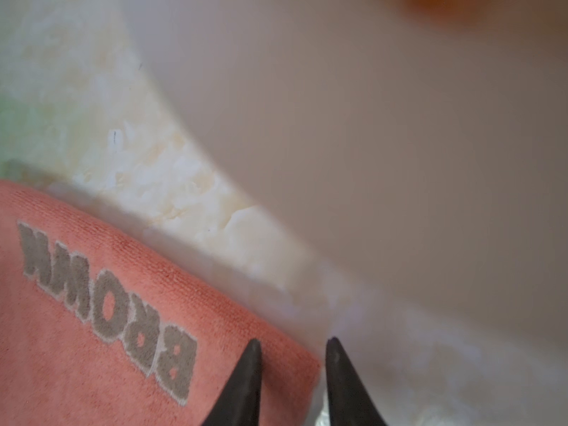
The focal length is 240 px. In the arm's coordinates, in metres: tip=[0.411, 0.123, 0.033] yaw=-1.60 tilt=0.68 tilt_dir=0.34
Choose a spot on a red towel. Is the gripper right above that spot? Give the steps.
Red towel: pixel (93, 336)
Going straight down, the gripper lands at: (301, 332)
Gap right in the image ≈ -0.126 m
Gap up in the image ≈ -0.010 m
Image right, in the arm's axes = (cos(yaw), sin(yaw)) = (cos(-1.60), sin(-1.60)) = (-0.029, -1.000)
Image up, in the arm's axes = (-sin(yaw), cos(yaw)) = (1.000, -0.029)
Move = gap right × image right + gap up × image up = -0.126 × (-0.029, -1.000) + (-0.010) × (1.000, -0.029) = (-0.006, 0.126) m
Goal = tip + move = (0.411, 0.123) + (-0.006, 0.126) = (0.405, 0.249) m
Length of the move = √((-0.006)² + 0.126²) = 0.126 m
Lined up (within 0.02 m)? 0.126 ≥ 0.02, so no
